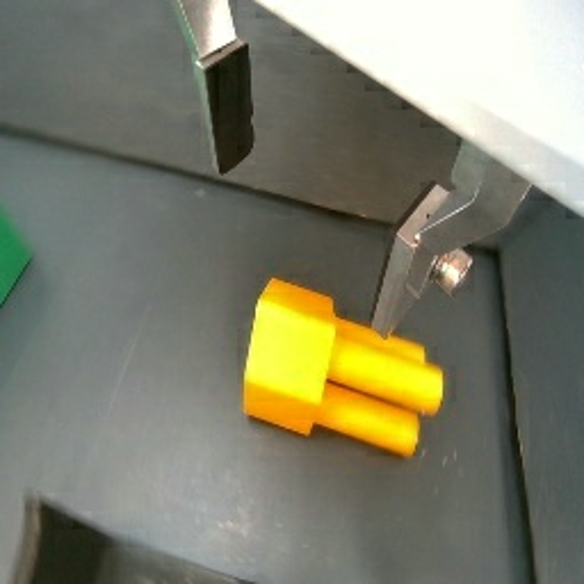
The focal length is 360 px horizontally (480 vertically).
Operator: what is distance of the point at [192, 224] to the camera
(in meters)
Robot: 0.290 m
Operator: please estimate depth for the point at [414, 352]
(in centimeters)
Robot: 21.3 cm
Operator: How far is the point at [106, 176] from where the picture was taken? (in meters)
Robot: 0.312 m
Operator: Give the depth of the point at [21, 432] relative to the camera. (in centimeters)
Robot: 21.5 cm
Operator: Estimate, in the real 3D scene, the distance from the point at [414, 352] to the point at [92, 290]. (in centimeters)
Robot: 22.6 cm
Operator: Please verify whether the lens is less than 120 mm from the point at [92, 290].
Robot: no
